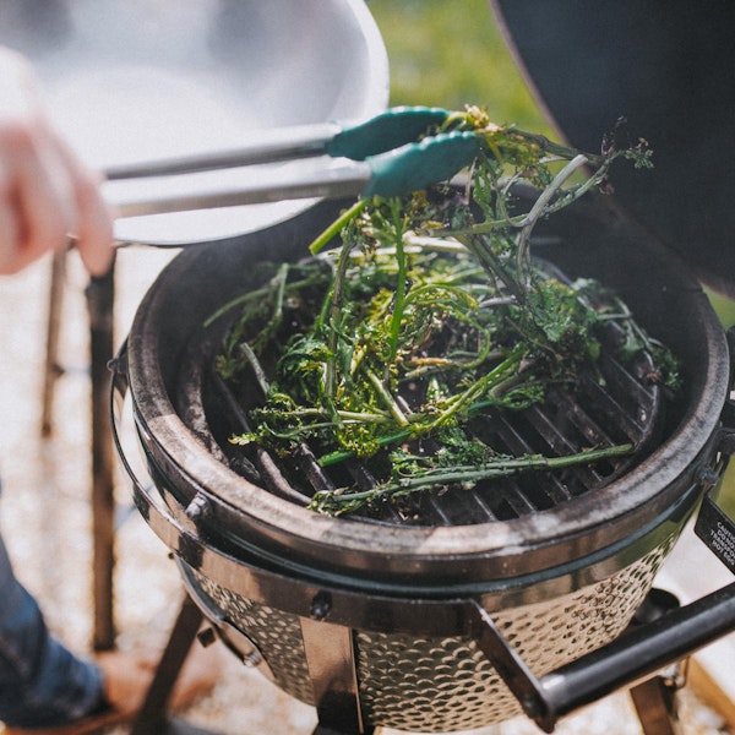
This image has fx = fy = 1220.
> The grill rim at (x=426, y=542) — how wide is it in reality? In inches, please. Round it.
About 12 inches, judging by the image.
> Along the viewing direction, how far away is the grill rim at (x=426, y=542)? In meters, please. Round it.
It's about 0.65 meters away.
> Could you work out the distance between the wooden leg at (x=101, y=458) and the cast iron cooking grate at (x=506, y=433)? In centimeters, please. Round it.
About 35 centimeters apart.
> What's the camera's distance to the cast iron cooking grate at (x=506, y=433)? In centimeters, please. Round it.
I'd say 78 centimeters.
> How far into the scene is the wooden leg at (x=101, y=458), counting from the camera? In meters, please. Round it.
0.96 meters, roughly.
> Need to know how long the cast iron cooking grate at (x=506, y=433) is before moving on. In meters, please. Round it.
That's around 0.28 meters.
